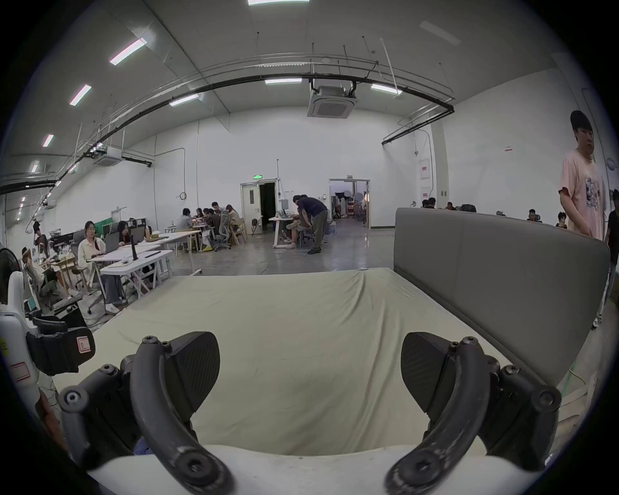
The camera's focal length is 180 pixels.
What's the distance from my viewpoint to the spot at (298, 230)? around 172 inches
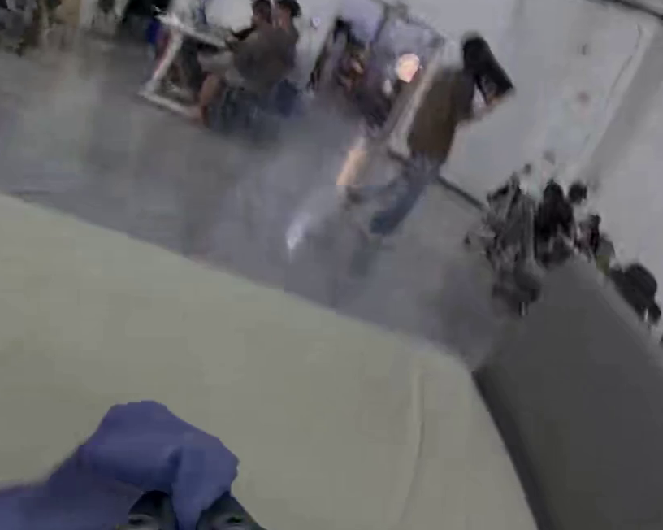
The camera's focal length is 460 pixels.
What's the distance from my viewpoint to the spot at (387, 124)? around 293 inches
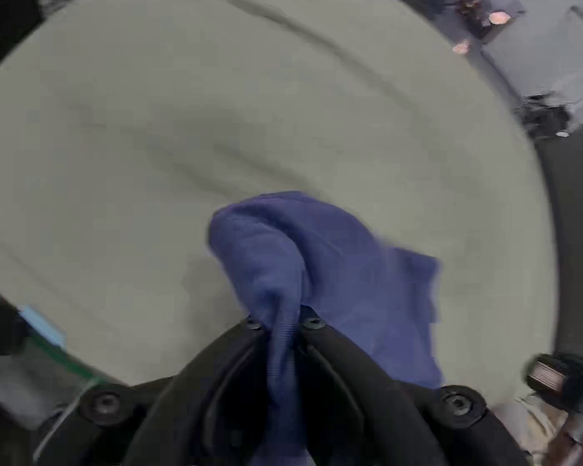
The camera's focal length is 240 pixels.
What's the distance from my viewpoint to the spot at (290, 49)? around 12 inches
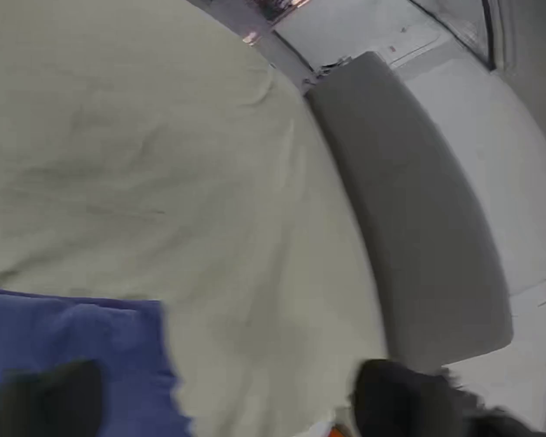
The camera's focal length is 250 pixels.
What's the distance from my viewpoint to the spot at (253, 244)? around 17 inches
